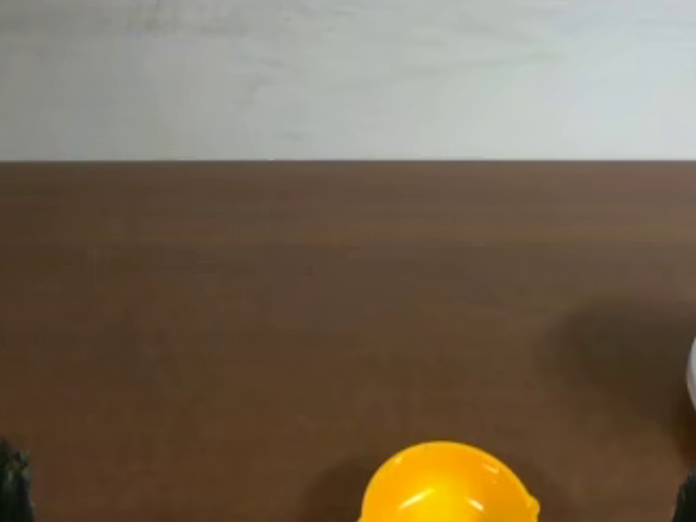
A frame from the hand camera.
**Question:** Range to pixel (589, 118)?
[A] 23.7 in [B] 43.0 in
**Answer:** [A]

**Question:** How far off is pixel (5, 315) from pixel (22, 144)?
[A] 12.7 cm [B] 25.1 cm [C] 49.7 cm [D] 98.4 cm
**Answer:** [B]

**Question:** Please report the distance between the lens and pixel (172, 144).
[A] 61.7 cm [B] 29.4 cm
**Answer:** [A]

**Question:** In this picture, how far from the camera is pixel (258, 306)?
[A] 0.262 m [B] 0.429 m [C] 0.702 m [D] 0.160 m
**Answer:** [B]

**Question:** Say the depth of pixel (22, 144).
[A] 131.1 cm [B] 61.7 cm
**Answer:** [B]

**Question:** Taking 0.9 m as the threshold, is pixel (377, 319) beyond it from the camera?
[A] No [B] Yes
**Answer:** [A]

